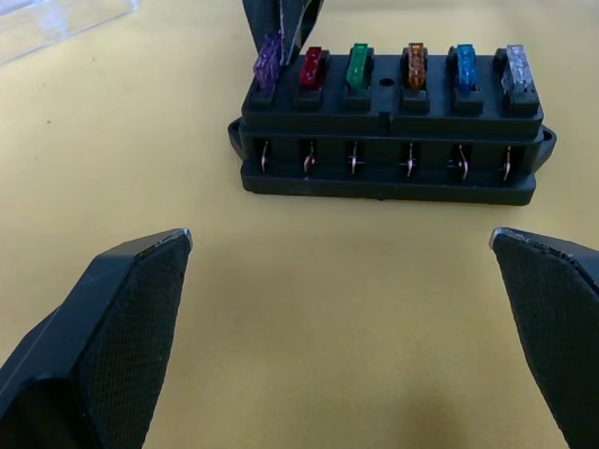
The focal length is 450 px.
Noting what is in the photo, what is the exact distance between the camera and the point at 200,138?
17.5 centimetres

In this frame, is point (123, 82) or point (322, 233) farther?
point (123, 82)

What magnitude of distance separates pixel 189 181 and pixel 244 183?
0.89 inches

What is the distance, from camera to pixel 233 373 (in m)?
0.117

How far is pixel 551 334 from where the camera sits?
0.081 meters

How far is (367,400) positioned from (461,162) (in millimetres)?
79

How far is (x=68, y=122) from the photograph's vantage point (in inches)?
7.27

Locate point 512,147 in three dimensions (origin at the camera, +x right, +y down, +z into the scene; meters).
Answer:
(0.066, -0.024, 0.136)

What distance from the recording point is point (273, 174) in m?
0.151

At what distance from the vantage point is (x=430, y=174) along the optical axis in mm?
146

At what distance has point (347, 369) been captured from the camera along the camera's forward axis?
0.117m

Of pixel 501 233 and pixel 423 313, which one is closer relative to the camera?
pixel 501 233

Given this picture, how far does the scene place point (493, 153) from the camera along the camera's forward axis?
13.8 centimetres

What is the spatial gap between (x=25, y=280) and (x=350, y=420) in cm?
10.9

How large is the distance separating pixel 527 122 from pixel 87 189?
15.0cm

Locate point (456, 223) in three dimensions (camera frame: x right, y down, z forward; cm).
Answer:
(5.2, -0.1, 14.6)

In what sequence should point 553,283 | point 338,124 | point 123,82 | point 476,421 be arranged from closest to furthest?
point 553,283
point 476,421
point 338,124
point 123,82

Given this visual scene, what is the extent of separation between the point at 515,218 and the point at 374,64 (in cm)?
7.0

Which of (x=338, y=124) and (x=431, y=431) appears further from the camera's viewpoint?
(x=338, y=124)

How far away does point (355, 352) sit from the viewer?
119 millimetres

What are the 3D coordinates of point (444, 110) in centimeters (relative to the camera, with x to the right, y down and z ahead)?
(4.4, -3.5, 13.5)

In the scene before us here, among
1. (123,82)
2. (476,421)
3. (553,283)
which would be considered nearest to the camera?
(553,283)
